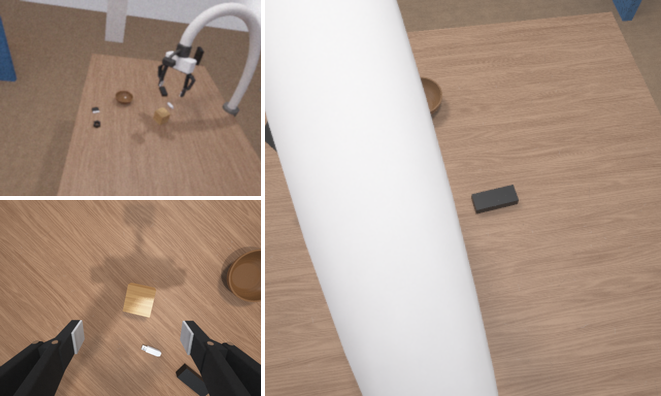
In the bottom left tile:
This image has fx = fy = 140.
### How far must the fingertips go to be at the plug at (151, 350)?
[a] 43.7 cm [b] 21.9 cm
b

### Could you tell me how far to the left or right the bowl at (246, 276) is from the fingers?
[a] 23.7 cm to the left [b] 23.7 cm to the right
b

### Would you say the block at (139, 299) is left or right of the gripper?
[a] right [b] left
a

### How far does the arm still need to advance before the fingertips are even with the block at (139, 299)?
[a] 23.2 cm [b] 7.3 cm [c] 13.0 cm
c

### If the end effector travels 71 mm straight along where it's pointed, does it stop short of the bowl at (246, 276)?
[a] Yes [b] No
a

